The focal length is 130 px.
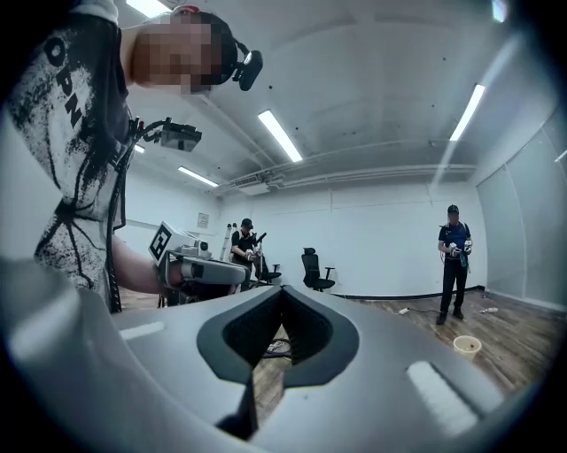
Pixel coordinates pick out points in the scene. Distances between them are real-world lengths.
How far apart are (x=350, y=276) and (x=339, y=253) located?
0.631 metres

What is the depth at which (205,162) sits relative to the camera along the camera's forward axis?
11.847 feet

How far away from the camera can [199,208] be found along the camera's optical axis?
15.997ft

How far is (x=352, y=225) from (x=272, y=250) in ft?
8.204

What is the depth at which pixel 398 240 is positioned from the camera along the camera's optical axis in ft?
8.478

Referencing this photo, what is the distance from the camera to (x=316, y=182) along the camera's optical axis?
358.8 cm

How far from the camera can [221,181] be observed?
4.648m

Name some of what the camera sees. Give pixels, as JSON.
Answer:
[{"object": "pale waste bin", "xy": [467, 346]}]

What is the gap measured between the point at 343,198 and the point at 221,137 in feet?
11.576

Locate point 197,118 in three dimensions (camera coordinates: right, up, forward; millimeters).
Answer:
(-1913, 2302, 2161)

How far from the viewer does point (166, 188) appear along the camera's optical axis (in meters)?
3.662

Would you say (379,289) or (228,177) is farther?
(228,177)

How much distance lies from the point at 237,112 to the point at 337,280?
4455 millimetres

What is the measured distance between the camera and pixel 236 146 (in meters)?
3.121

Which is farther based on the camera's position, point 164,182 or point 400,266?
point 164,182

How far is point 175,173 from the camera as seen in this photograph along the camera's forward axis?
3823 millimetres

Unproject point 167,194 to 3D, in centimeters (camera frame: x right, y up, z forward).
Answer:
(-406.8, 100.6, 373.8)
